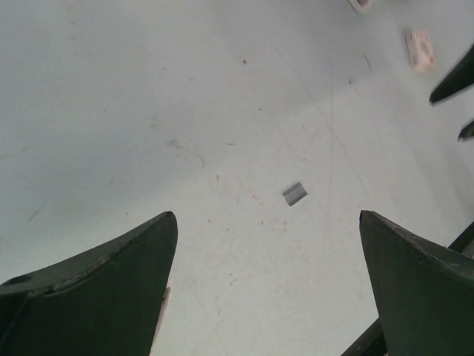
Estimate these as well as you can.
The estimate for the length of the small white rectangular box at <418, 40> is 0.059 m.
